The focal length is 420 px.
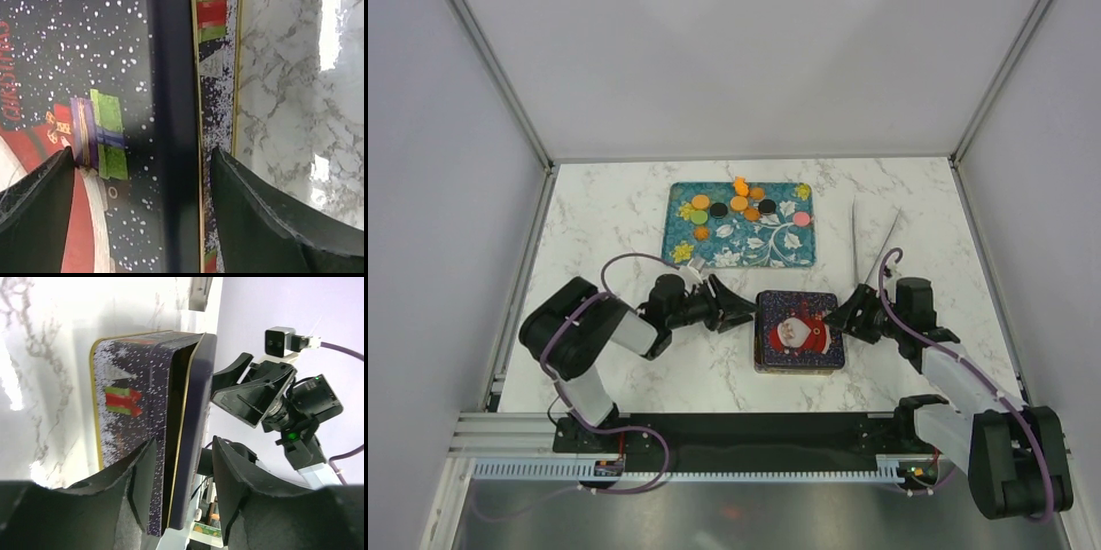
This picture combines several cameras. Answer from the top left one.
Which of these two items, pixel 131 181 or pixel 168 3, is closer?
pixel 168 3

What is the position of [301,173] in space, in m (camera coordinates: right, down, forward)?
(0.045, 0.014, 0.165)

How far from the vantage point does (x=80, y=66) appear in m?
0.135

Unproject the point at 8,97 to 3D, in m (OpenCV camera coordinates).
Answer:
(-0.071, -0.016, 0.165)

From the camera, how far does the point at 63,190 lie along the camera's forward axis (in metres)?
0.129

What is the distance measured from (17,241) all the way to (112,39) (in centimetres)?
6.6

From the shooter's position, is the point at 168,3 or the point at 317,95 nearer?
the point at 168,3

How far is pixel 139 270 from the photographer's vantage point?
149mm

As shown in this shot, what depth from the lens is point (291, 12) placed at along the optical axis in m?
0.150

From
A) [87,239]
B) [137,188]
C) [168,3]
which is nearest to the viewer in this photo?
[168,3]

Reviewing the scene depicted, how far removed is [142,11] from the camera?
0.376ft

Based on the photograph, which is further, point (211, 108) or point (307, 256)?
point (211, 108)

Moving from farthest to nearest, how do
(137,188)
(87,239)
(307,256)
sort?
(87,239), (137,188), (307,256)

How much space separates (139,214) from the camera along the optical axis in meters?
0.140

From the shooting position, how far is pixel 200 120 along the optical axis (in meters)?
0.135

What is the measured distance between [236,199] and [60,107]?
73mm

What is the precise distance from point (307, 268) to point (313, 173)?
0.101m

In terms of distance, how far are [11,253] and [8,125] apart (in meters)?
0.104

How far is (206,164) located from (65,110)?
0.175 feet

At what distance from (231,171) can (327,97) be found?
0.170 feet

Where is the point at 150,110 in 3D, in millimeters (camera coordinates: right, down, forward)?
(-10, -8, 124)

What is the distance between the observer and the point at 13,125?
16.9 cm

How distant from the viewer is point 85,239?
0.534 feet
